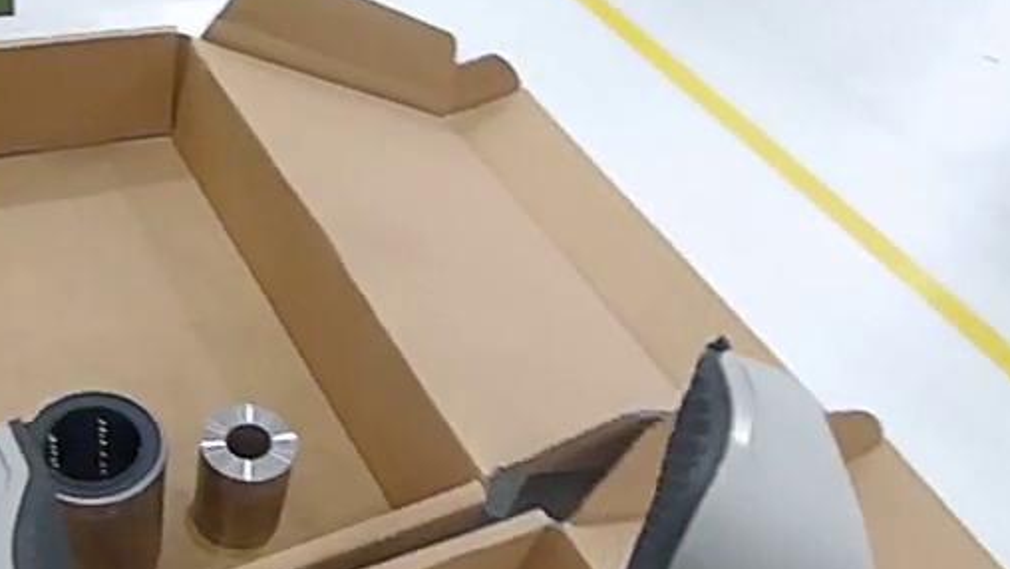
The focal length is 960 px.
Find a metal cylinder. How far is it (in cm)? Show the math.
Pixel: (245, 450)
Opposite edges: (222, 548), (258, 406)
Size in pixels = sqrt((258 - 222)^2 + (548 - 406)^2) = 146 px
Physical size ≈ 6.2 cm
Depth = focal length * physical size / size in pixels = 960 * 6.2 / 146 = 40.8 cm
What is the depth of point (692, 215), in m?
1.727
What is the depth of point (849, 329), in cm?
163.2
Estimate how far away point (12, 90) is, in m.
0.488
